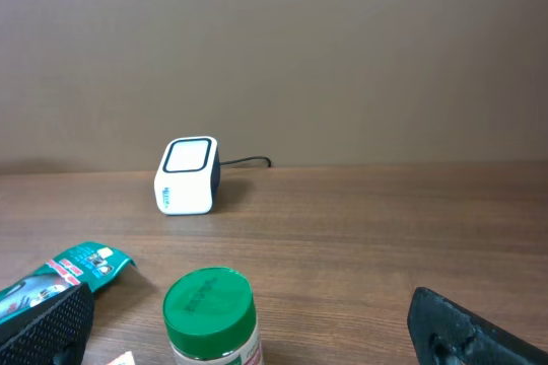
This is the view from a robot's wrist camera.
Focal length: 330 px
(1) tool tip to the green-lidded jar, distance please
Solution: Roughly 5.7 inches.
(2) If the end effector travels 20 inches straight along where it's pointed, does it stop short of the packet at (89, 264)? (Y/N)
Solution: N
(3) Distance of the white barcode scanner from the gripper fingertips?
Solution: Close to 16.3 inches.
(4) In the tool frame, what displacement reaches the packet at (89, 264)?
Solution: It's 7.2 inches to the left, 6.6 inches down and 8.8 inches forward in the gripper's frame.
